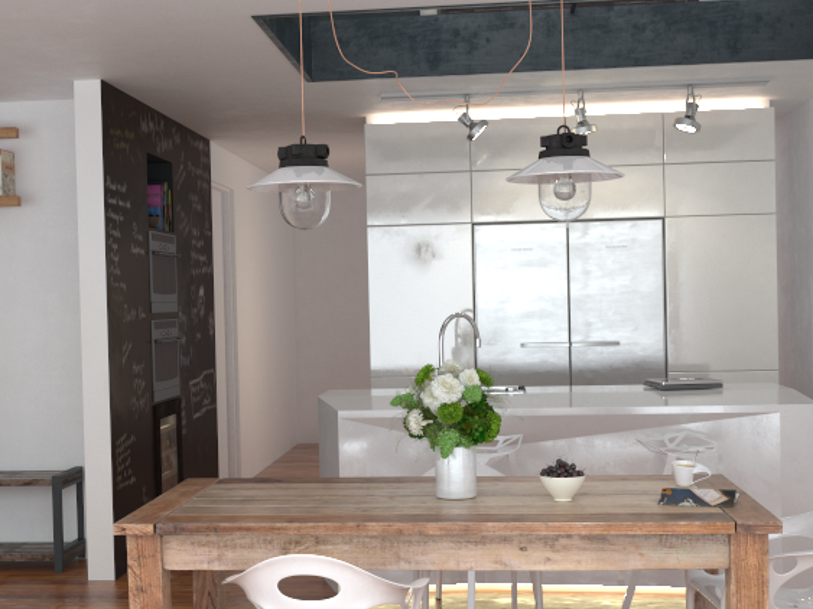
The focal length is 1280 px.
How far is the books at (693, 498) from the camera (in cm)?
393.9
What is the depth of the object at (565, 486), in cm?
399.4
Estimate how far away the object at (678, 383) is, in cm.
634.4
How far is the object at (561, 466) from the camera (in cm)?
399.3
